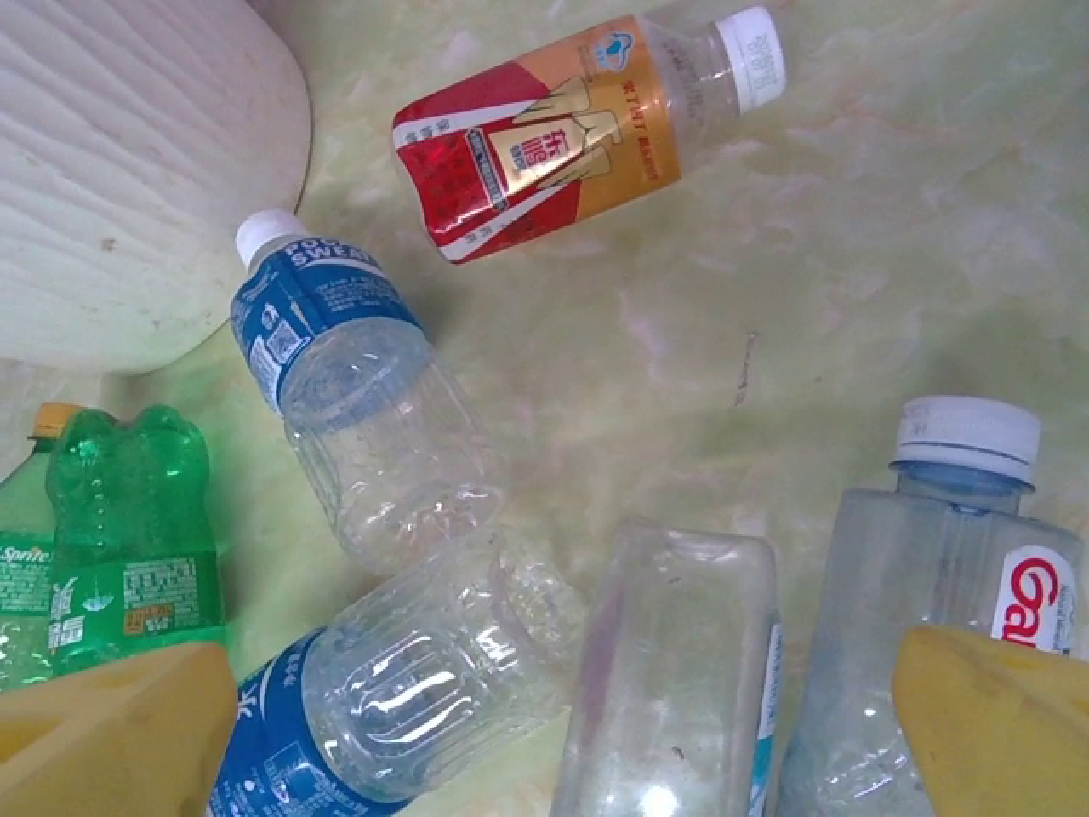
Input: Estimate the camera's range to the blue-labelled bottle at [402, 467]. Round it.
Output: The depth is 8 in.
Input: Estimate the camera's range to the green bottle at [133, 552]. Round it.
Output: The depth is 10 in.
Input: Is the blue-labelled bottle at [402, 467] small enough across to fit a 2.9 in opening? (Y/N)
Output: Y
